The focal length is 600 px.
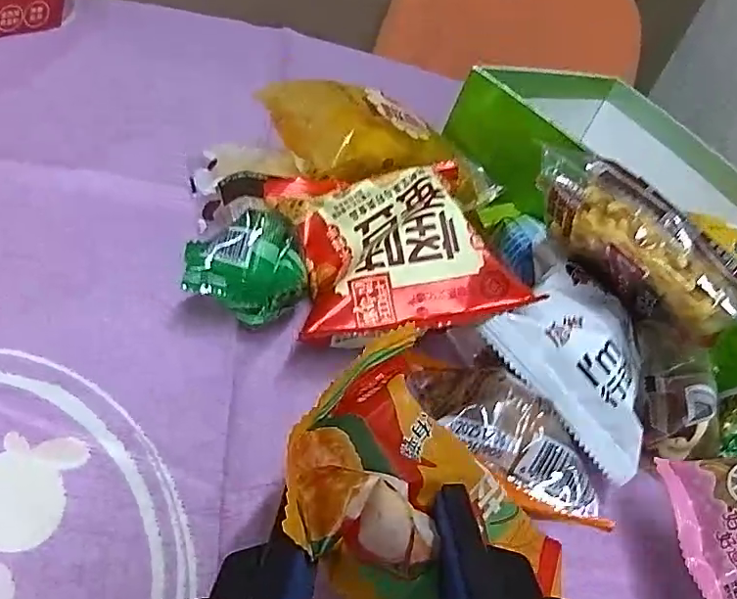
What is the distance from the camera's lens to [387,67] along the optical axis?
46.3cm

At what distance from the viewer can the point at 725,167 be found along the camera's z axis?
0.404 m

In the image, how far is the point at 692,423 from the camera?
8.23 inches

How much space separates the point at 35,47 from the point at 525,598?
15.98 inches

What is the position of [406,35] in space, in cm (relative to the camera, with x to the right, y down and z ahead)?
(4.5, -32.1, 68.3)

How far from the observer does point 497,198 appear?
331 millimetres

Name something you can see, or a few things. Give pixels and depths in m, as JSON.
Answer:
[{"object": "orange chip bag", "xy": [374, 491], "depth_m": 0.110}]

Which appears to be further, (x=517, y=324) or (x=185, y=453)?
(x=517, y=324)

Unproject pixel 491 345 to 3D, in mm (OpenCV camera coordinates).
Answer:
(43, 16, 206)

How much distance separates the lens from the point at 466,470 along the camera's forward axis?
5.27 inches

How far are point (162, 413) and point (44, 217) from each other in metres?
0.109

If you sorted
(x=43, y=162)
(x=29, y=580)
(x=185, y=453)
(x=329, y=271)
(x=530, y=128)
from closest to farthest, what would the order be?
(x=29, y=580) < (x=185, y=453) < (x=329, y=271) < (x=43, y=162) < (x=530, y=128)

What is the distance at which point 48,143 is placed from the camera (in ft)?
0.853

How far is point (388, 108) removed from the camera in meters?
0.270

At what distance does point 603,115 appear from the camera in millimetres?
468

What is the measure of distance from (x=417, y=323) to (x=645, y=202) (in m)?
0.095

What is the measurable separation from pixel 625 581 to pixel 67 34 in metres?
0.447

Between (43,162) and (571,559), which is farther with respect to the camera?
(43,162)
